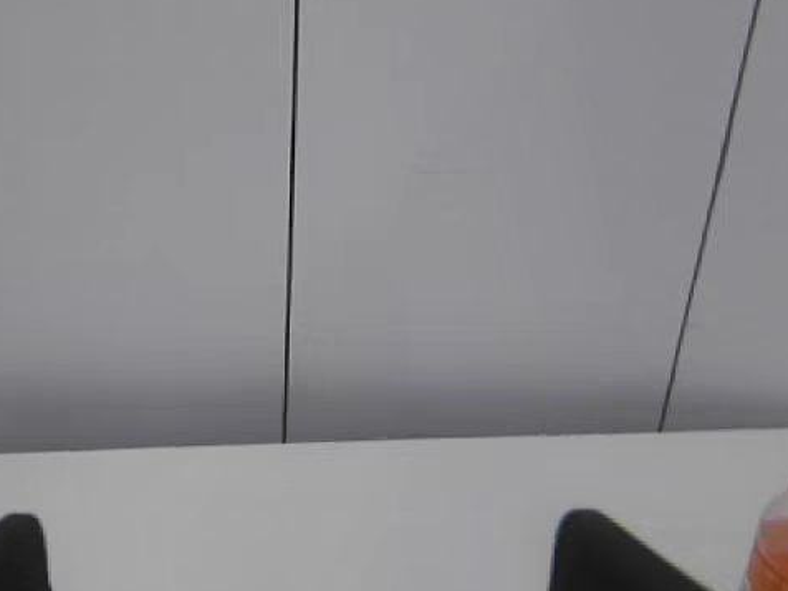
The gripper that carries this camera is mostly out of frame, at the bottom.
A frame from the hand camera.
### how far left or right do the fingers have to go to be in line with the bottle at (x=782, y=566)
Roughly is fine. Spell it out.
Eighteen centimetres to the right

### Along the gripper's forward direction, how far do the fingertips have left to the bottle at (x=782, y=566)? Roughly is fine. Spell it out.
Fifteen centimetres

